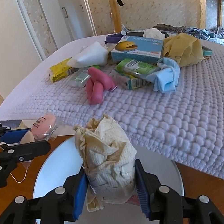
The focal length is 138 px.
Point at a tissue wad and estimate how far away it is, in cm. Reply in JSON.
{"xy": [108, 158], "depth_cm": 9.3}
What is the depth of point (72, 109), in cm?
21.8
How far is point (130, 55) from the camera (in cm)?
22.8
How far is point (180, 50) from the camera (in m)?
0.187
